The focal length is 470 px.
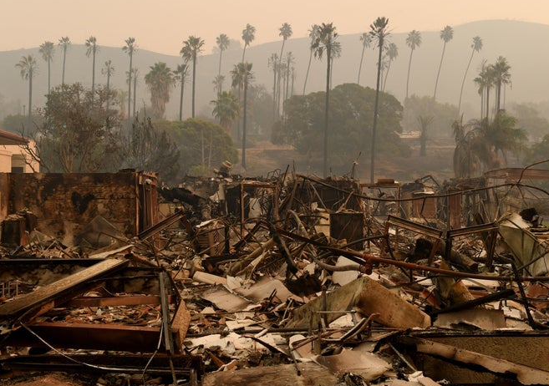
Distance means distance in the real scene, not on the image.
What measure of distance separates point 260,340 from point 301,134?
2451 inches

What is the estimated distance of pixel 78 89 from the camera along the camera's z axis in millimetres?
47898

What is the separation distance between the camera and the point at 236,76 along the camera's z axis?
74.5m

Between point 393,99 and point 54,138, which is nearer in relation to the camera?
point 54,138

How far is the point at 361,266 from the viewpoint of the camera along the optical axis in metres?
4.69

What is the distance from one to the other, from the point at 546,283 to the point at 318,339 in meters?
5.55

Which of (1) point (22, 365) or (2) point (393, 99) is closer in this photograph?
(1) point (22, 365)

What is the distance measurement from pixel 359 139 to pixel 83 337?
62140mm

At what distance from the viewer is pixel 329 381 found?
11.2ft

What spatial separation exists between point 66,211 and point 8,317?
1073 centimetres

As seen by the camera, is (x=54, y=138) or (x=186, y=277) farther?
(x=54, y=138)

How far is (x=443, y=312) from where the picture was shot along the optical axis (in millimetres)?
5356

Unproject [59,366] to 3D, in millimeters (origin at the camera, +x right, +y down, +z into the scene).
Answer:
(-1611, 1300, 3535)

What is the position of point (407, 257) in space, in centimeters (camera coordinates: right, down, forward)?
(235, 115, 835)

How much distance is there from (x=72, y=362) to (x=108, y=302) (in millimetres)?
672

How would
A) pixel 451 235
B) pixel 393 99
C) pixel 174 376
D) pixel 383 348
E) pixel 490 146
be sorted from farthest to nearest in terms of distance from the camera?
pixel 393 99
pixel 490 146
pixel 451 235
pixel 383 348
pixel 174 376

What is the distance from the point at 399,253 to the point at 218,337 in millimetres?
4632

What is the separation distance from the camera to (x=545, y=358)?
4.32 meters

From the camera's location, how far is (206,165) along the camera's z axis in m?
57.2

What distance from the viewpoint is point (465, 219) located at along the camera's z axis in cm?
2376

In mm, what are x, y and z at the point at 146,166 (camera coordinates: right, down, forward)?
(-10602, -2187, 38919)

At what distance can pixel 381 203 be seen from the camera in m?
29.3

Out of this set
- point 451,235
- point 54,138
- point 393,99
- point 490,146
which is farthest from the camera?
point 393,99
